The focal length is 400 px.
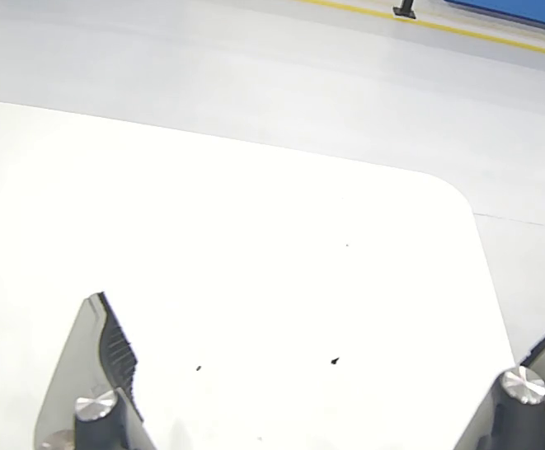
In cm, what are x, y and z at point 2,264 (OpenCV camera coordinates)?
(-19.6, 3.0, 31.5)

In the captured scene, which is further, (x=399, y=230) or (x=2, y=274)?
(x=399, y=230)

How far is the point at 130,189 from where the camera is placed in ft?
1.255

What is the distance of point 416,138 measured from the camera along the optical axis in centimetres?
162.0

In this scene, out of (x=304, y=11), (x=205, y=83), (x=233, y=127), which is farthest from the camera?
(x=304, y=11)

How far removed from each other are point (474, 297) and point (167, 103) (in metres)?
1.503

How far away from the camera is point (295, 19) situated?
227.4 cm

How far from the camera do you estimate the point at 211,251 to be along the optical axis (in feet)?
1.102

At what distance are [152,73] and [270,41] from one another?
624 millimetres

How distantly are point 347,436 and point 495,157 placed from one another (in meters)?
1.677

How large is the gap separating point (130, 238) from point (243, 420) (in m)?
0.176

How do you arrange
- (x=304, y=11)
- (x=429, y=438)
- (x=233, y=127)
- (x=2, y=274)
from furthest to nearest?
1. (x=304, y=11)
2. (x=233, y=127)
3. (x=2, y=274)
4. (x=429, y=438)

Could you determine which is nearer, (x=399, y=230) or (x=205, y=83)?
(x=399, y=230)

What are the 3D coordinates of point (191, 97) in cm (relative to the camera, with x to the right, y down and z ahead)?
(-30.3, -48.4, 166.7)

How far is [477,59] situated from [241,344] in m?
2.529

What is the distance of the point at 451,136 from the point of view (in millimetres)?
1668

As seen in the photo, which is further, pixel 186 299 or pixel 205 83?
pixel 205 83

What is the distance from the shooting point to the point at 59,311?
28.8cm

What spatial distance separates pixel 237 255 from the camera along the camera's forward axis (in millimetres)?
335

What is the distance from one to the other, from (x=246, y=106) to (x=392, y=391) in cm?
152.4

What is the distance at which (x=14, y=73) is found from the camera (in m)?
1.692

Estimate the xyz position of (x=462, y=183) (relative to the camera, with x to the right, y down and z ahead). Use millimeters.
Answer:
(721, -161, 1456)

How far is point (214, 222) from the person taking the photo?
36.0 centimetres
